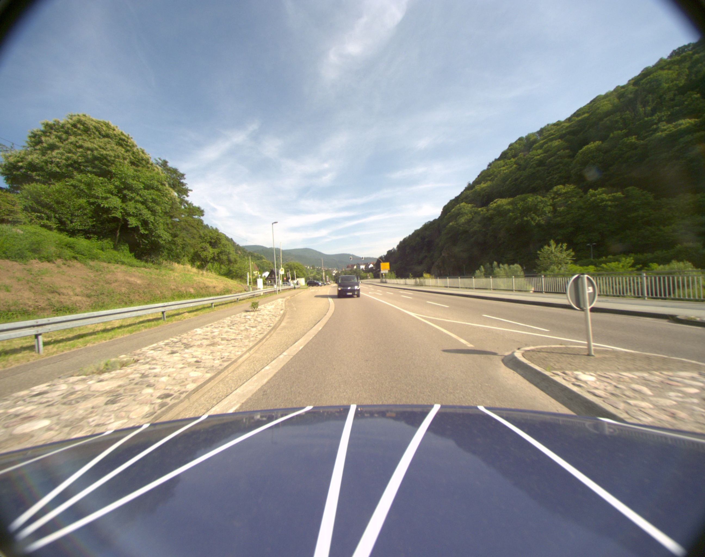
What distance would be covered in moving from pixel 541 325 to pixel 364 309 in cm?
764

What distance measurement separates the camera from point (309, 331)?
8.12 meters

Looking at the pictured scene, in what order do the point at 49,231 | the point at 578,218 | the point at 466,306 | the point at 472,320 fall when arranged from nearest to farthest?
the point at 472,320, the point at 466,306, the point at 49,231, the point at 578,218

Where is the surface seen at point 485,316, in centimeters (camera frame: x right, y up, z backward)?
(530, -142, -995)

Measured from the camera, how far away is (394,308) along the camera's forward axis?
44.5 ft

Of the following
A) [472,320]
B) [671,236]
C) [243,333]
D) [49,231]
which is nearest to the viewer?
[243,333]

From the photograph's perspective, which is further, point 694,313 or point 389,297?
point 389,297

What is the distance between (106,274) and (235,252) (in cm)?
2582

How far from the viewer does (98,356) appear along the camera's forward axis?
5.74 m

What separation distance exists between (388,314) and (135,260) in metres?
30.4

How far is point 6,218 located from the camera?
18.1 meters

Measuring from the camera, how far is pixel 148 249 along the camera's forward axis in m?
30.8

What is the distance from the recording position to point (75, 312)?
15.6 meters

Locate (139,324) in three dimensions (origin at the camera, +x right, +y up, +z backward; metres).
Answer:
(-8.21, -1.64, -9.49)

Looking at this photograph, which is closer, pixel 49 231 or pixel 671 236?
pixel 49 231

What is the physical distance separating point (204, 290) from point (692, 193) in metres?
130

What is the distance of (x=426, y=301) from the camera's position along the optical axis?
1666cm

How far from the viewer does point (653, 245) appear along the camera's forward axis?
223ft

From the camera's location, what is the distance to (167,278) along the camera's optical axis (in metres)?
26.6

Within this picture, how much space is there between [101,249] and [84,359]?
1016 inches

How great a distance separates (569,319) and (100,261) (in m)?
32.1

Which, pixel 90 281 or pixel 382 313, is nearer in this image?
pixel 382 313

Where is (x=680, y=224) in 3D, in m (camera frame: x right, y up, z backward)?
(84.25, 14.70, -63.76)
